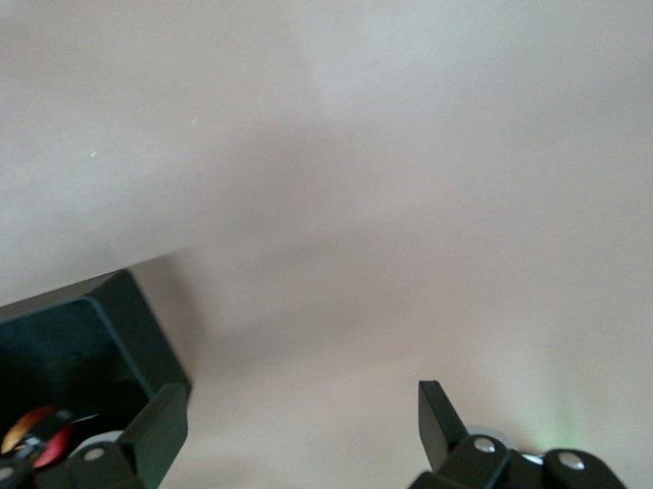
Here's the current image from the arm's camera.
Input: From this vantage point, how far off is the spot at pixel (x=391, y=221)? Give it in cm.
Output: approximately 53 centimeters
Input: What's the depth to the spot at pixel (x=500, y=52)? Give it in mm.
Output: approximately 452 millimeters
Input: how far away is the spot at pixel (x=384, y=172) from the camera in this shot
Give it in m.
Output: approximately 0.50 meters
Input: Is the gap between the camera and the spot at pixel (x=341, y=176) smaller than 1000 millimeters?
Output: yes
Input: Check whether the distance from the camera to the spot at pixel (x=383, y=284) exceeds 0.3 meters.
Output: yes
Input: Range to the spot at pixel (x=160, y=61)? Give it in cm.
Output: approximately 46 centimeters
